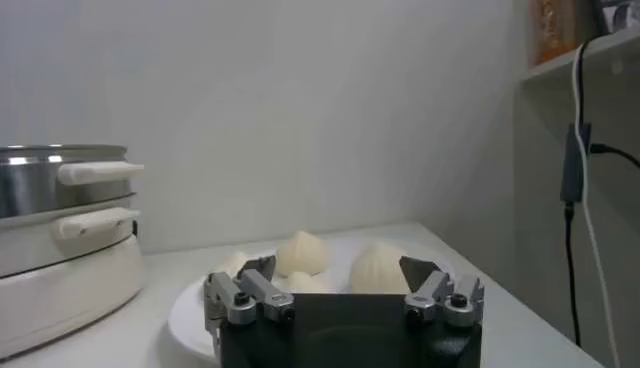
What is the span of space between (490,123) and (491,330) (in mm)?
543

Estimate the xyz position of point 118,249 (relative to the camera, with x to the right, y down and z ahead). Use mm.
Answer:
(-268, 84, 424)

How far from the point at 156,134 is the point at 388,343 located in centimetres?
69.9

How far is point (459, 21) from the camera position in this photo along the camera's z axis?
68.2 cm

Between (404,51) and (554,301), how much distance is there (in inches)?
26.39

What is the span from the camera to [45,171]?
13.54 inches

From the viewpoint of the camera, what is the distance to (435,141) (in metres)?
0.718

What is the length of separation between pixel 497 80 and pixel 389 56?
249 mm

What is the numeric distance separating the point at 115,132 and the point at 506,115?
33.73 inches

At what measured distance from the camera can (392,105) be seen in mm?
702

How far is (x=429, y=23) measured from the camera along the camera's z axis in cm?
68.0

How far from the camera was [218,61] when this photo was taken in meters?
0.677

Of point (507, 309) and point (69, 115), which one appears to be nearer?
point (507, 309)

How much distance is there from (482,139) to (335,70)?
362 mm

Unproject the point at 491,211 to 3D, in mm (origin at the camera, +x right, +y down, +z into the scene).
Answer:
(390, 60, 757)

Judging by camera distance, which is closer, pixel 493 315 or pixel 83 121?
pixel 493 315

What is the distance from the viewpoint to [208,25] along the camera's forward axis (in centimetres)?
67.1

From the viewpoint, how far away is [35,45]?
665mm

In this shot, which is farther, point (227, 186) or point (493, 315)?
point (227, 186)

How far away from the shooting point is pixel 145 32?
67.3 cm

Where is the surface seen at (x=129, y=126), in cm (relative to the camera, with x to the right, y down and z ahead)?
(-41.3, -12.5, 69.1)
